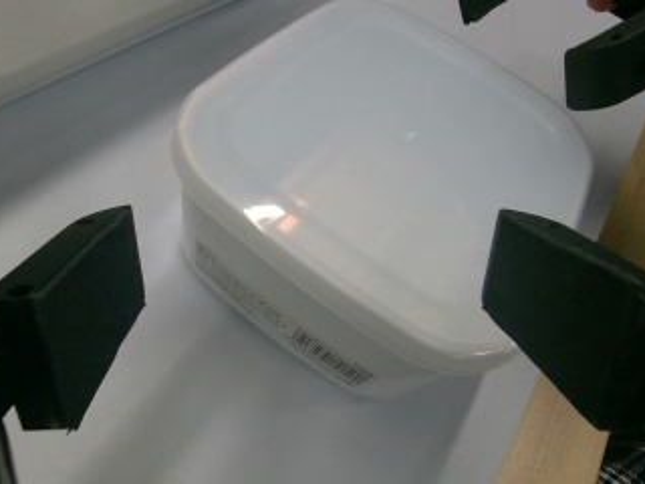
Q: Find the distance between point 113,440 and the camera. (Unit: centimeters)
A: 12.7 centimeters
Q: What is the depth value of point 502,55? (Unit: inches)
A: 12.4 inches
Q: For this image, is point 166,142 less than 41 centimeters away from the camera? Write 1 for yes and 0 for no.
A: 1
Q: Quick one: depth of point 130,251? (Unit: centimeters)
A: 9.5 centimeters
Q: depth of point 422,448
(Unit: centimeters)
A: 15.6 centimeters
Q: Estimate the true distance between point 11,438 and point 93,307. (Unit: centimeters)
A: 7.5 centimeters
